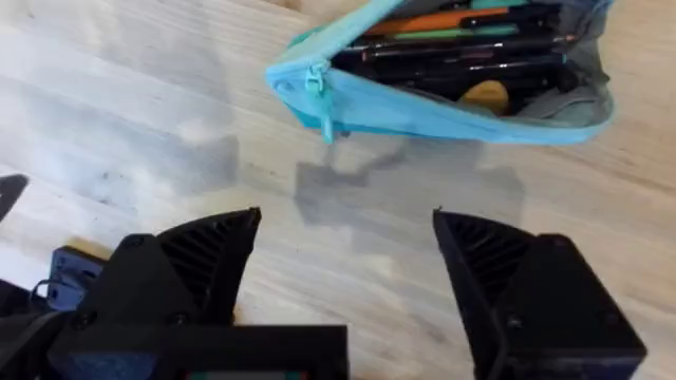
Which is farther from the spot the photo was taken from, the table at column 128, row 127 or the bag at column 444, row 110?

table

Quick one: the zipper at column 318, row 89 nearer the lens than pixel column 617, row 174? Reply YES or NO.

YES

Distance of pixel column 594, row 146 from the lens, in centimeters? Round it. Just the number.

30

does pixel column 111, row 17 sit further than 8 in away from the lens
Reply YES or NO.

YES

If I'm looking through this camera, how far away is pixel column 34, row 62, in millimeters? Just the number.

371

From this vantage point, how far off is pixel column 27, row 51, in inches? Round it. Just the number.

15

